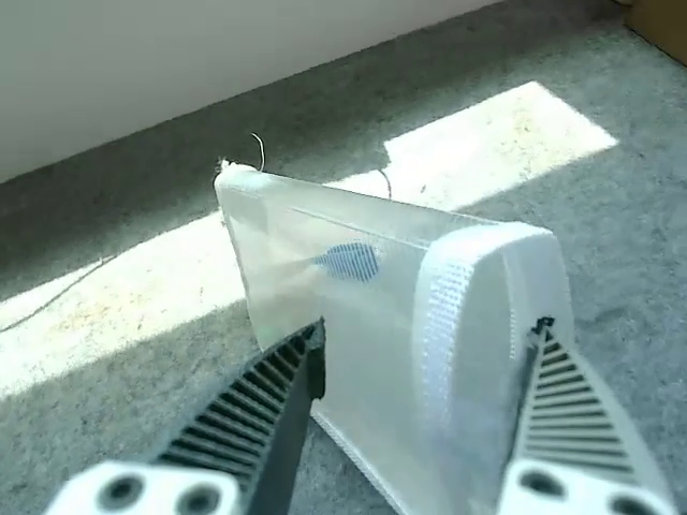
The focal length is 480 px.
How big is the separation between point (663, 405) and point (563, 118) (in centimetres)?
24.7

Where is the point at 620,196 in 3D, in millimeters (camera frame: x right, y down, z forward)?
(211, -45, 370)

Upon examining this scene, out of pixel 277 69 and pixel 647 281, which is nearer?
pixel 647 281

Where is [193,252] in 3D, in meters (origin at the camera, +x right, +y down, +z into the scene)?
(-0.112, -0.003, 0.365)

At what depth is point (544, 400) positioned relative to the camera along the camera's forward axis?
87 mm

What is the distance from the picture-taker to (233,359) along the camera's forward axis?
1.039ft

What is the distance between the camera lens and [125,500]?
7.4 centimetres

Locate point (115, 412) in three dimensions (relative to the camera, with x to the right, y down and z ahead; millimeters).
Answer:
(-141, 97, 302)

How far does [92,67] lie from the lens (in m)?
0.377

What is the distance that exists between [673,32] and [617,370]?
33.5cm

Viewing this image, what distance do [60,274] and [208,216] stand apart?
0.377ft

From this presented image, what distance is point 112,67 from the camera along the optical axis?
0.383 m

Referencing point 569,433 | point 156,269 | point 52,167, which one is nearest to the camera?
point 569,433

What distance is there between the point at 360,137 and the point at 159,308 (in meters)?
0.216

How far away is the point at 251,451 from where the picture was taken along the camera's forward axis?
0.286ft

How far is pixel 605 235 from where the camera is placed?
1.153 feet

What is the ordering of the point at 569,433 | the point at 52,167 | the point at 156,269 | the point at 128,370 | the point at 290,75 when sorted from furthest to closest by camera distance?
the point at 290,75, the point at 52,167, the point at 156,269, the point at 128,370, the point at 569,433

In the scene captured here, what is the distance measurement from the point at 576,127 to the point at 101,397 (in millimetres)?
417

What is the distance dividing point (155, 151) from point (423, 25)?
289 mm

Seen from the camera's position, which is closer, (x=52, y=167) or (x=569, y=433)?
(x=569, y=433)

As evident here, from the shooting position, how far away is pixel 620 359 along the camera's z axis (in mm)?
301

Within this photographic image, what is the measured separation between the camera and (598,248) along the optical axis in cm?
34.6

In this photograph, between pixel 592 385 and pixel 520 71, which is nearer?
pixel 592 385
